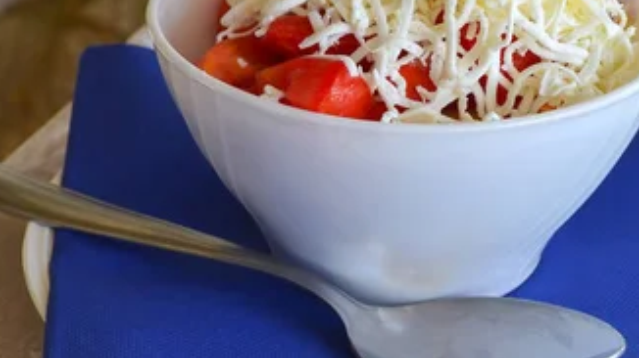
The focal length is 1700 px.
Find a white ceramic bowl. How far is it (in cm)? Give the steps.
Pixel: (394, 171)
Edges: (183, 112), (587, 198)
Span in pixels = sqrt((587 - 183)^2 + (198 - 112)^2) = 413 px
True span: about 10.2 cm
Depth = focal length * true span / span in pixels = 1700 * 10.2 / 413 = 42.0 cm
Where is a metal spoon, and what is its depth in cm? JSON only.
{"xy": [371, 329], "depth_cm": 41.9}
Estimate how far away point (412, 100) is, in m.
0.422
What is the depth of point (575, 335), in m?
0.417
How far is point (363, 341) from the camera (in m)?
0.414
